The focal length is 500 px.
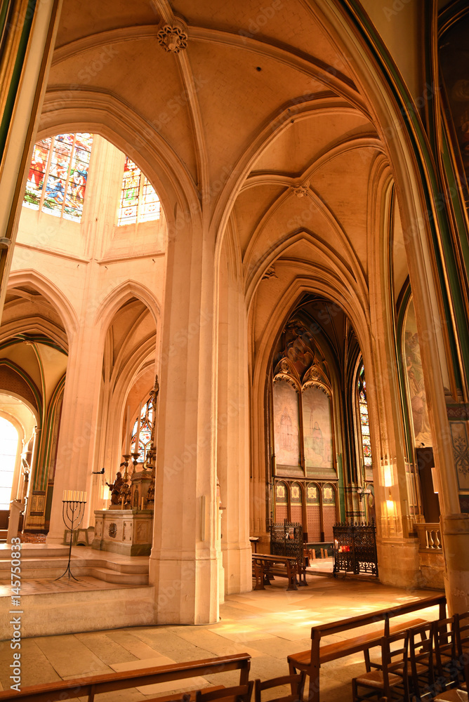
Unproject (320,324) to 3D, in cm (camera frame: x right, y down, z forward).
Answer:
(411, -126, 2373)

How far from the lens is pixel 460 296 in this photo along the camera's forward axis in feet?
21.2

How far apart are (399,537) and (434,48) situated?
421 inches

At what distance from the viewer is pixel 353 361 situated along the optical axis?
23.8 metres

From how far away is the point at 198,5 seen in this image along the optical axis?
830 centimetres

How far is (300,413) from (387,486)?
31.0ft

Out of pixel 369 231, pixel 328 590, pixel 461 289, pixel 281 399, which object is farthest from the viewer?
pixel 281 399

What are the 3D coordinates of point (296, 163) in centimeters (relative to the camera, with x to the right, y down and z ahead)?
(153, -462, 1224)

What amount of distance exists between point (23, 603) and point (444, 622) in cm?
525

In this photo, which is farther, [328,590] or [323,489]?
[323,489]

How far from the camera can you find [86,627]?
271 inches

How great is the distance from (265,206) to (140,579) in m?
9.60

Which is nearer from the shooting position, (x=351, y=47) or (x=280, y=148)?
(x=351, y=47)

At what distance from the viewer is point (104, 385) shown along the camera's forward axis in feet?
67.1

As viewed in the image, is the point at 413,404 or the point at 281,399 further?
the point at 281,399

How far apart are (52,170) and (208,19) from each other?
10.1 metres

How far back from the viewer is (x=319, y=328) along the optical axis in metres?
23.8

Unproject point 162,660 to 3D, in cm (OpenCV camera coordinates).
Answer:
(-78, 334, 537)

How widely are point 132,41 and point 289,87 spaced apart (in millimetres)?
3007

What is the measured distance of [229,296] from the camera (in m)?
12.9

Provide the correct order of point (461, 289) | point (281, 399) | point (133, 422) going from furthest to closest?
point (133, 422)
point (281, 399)
point (461, 289)

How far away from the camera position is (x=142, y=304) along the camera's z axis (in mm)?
19750

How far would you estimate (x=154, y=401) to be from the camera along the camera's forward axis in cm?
1059
